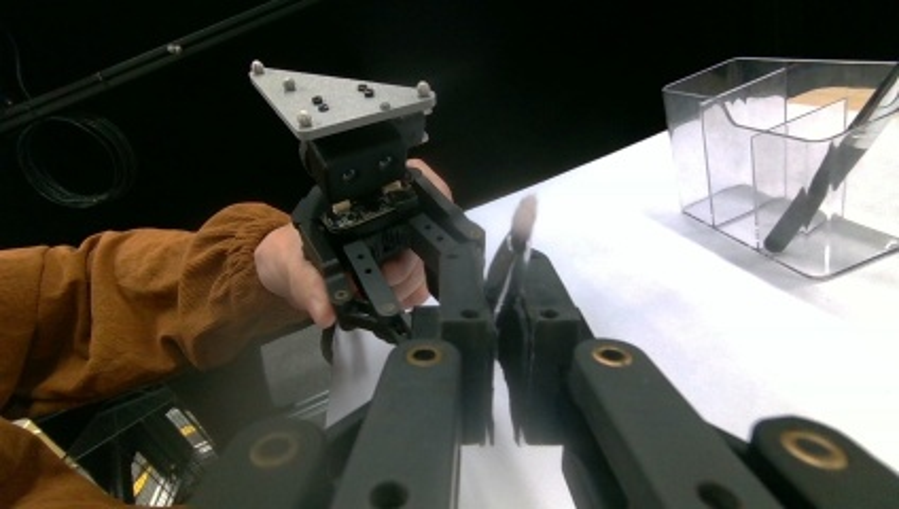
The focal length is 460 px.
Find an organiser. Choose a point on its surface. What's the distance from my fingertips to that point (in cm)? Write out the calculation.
Where the fingertips would meet: pixel (485, 280), depth ≈ 11.2 cm
Organiser: pixel (787, 168), depth ≈ 24.2 cm
Ahead = object depth - fingertip depth = 24.2 - 11.2 = 13.0 cm
Right of the fingertips ≈ 17.1 cm
Down from the fingertips ≈ -5.2 cm
Total distance = √(ahead² + right² + down²) = √(13.0² + 17.1² + (-5.2)²) = 22.1 cm
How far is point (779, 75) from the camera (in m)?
0.29
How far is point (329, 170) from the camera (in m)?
0.21
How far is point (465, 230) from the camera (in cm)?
22.6
